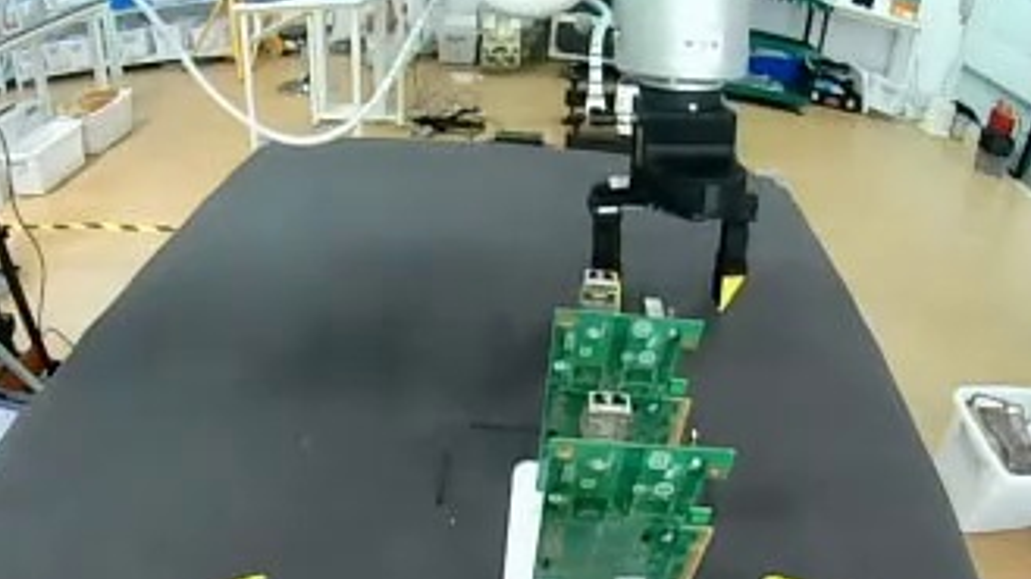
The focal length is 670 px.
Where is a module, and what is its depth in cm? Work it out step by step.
Pixel: (615, 364)
Endpoints: (550, 370), (684, 385)
Size in the image = sqrt((684 - 550)^2 + (385 - 370)^2) = 135 px
Actual size ≈ 6.2 cm
Depth = focal length * actual size / size in the image = 670 * 6.2 / 135 = 30.8 cm
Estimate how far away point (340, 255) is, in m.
0.580
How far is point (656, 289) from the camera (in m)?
0.573
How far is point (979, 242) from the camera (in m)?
2.449
